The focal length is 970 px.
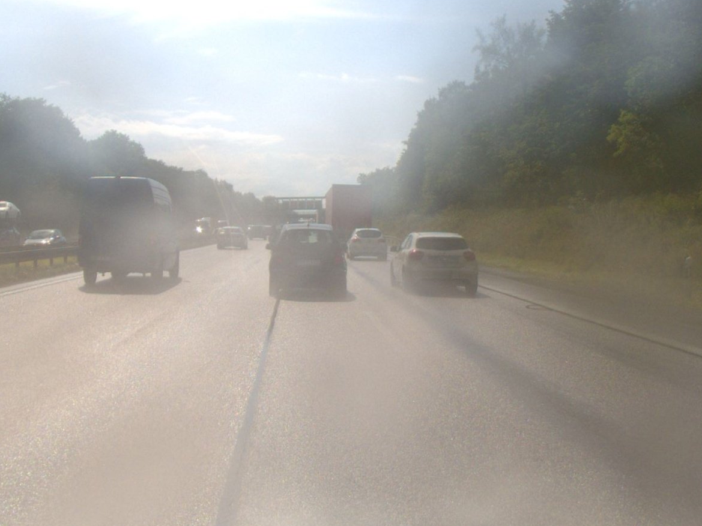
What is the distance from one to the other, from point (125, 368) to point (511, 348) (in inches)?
202

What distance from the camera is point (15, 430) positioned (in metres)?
7.25

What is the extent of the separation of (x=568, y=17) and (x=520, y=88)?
11819 millimetres

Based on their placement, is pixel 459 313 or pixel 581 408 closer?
pixel 581 408

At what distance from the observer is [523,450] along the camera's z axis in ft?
23.0

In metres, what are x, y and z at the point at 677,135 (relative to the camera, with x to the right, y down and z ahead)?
(14.28, -5.33, 42.88)

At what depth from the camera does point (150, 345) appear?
1233 cm

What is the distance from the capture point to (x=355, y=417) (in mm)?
7912

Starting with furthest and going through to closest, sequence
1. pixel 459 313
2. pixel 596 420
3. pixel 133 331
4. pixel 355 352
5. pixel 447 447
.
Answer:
1. pixel 459 313
2. pixel 133 331
3. pixel 355 352
4. pixel 596 420
5. pixel 447 447

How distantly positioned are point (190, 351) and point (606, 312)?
30.8 feet

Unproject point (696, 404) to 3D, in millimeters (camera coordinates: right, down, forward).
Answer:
(3089, 1206, 8850)

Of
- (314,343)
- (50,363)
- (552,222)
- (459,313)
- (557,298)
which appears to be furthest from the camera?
(552,222)

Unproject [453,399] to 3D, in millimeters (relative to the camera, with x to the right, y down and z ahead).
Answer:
(927, 1178, 8898)

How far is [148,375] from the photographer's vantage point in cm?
1006

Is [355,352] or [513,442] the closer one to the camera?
[513,442]

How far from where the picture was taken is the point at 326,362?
37.0 ft

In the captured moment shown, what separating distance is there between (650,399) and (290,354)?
4436mm

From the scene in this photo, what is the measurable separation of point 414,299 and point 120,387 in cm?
1218

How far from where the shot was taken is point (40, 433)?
7.14 metres

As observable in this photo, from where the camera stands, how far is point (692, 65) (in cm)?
4157

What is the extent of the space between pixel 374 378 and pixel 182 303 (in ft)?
31.7

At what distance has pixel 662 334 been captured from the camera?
1471cm
